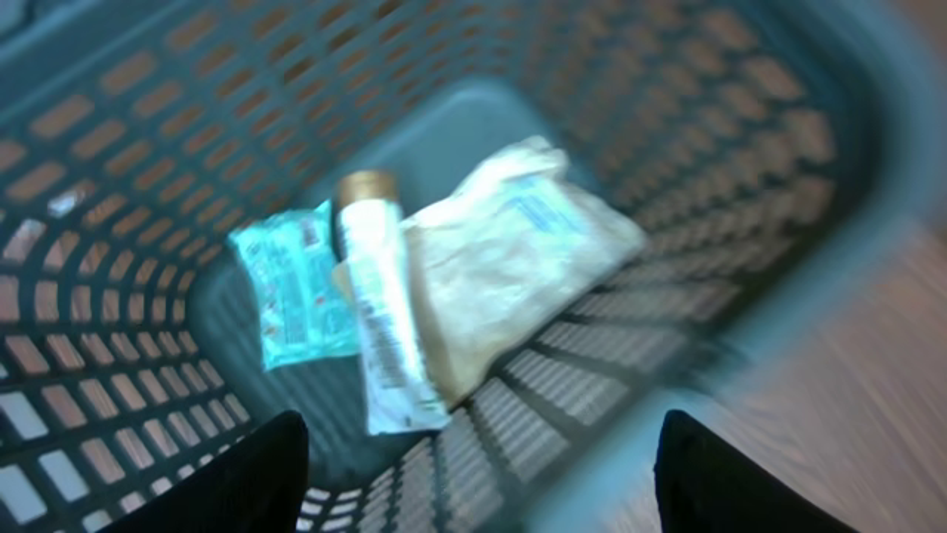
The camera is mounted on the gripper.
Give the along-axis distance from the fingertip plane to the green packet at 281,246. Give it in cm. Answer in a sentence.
The approach depth from the fingertips to the green packet at 281,246 is about 29.2 centimeters.
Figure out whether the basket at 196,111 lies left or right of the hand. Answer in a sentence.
The basket at 196,111 lies to the gripper's left.
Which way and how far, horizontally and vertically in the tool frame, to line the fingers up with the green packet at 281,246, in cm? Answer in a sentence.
The sideways and vertical offset from the gripper's axis to the green packet at 281,246 is 15.9 centimeters to the left and 8.6 centimeters down.
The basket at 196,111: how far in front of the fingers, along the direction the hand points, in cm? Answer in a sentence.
To be level with the basket at 196,111, the gripper must still advance 21.6 centimeters.
